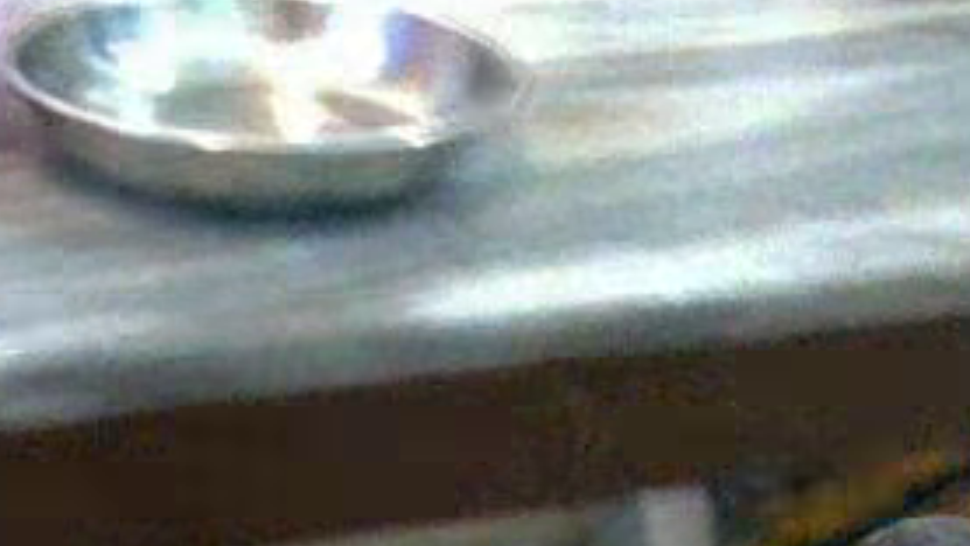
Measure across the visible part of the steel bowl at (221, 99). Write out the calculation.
Physical size ≈ 14.8 cm
Opposite edges: (26, 99), (516, 99)
Size in the image = 516 - 26 = 490 px
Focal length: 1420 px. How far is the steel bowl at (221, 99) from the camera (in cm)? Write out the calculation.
Depth = focal length * physical size / size in the image = 1420 * 14.8 / 490 = 42.9 cm
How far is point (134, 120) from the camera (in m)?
0.448
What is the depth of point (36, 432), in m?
0.336
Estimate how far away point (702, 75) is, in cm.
53.6
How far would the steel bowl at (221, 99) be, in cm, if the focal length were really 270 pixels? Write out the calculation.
Depth = focal length * physical size / size in the image = 270 * 14.8 / 490 = 8.2 cm
